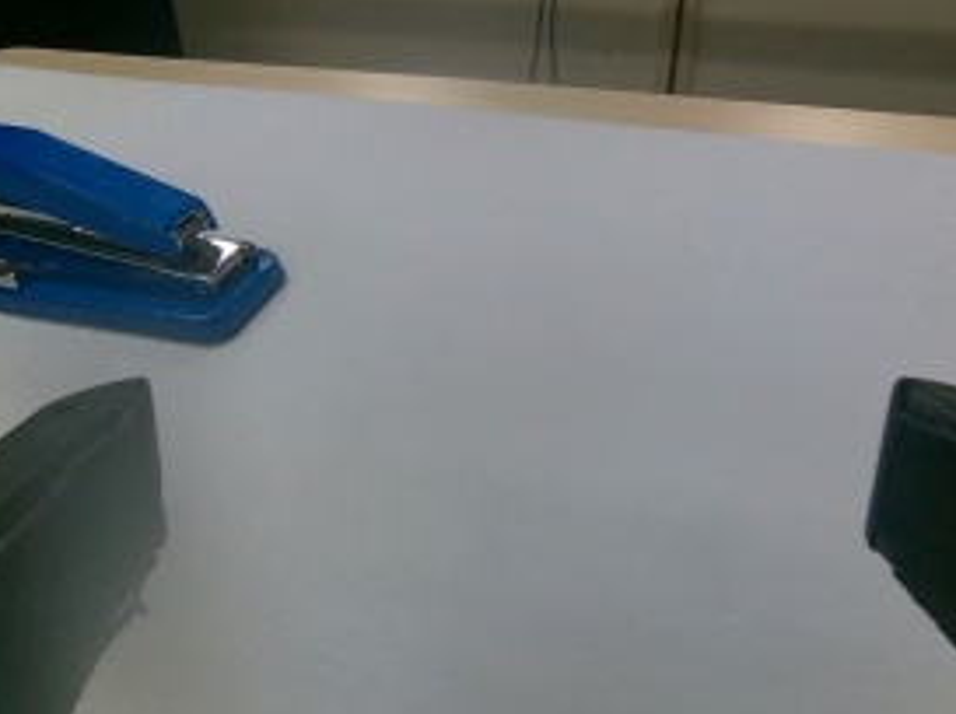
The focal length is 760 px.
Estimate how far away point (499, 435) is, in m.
0.216
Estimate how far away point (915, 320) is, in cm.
24.2
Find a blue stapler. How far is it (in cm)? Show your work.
Location: (92, 246)
Opposite edges: (80, 324), (108, 162)
Apparent span = sqrt((108 - 80)^2 + (324 - 162)^2) = 164 px
Actual span ≈ 5.8 cm
Depth = focal length * actual span / apparent span = 760 * 5.8 / 164 = 26.9 cm
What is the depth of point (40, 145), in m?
0.269
